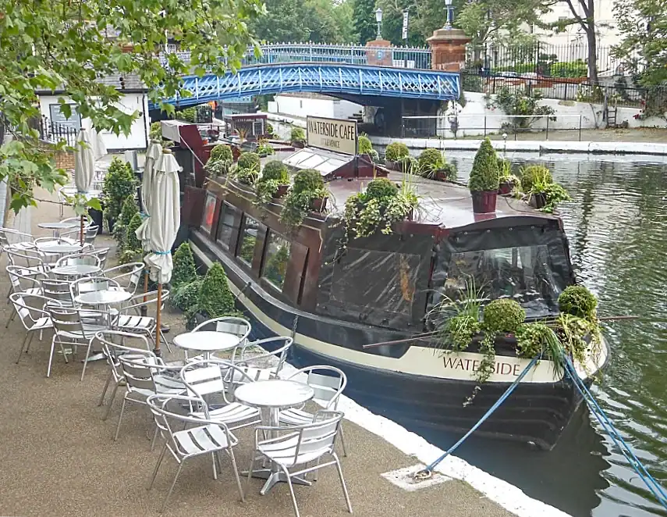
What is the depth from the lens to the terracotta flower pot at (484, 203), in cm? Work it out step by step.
Edge pixels: (472, 202), (496, 202)
Real size across the line of sight ~ 29.7 cm
Size in the image = 496 - 472 = 24 px
Focal length ~ 820 px
Depth = focal length * real size / size in the image = 820 * 29.7 / 24 = 1014.8 cm
